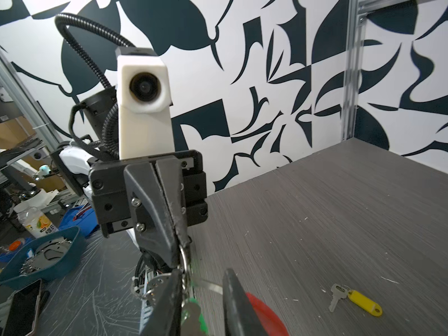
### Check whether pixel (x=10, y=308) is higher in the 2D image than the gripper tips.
no

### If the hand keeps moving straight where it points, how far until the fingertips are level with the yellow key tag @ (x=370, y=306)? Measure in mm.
128

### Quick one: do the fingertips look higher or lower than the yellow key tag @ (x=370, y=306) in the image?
higher

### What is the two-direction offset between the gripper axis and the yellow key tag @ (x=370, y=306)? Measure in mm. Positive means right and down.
(+294, +258)

